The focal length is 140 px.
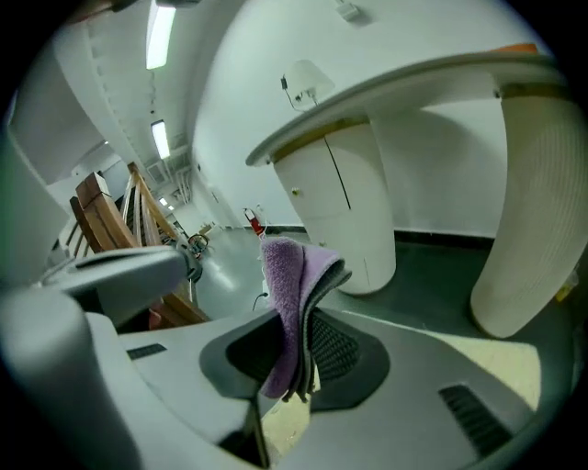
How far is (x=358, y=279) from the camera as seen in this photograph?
56.4 cm

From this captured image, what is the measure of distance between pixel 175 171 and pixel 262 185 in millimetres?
4067

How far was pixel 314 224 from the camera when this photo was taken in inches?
19.22

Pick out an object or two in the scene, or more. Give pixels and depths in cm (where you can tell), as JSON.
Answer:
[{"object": "white curved counter", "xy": [385, 101]}, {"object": "cloth", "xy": [291, 302], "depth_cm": 9.0}]

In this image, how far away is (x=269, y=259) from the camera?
97 mm

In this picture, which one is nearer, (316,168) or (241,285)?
(316,168)

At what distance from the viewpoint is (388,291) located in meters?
0.586

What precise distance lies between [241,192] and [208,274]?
4.331 feet

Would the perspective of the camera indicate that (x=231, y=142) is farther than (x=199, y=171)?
No

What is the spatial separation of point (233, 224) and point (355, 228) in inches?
135.98

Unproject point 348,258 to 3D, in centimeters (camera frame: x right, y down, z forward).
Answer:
(20.2, 7.8, 51.1)

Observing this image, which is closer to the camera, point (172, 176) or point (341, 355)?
point (341, 355)

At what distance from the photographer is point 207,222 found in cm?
524.3

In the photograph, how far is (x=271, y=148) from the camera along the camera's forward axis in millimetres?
320

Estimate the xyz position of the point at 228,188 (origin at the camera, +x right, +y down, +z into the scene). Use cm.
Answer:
(-121.5, -89.2, 225.6)

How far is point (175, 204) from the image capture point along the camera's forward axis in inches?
194.60

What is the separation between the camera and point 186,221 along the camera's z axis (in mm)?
5211

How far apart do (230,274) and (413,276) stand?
1662 millimetres
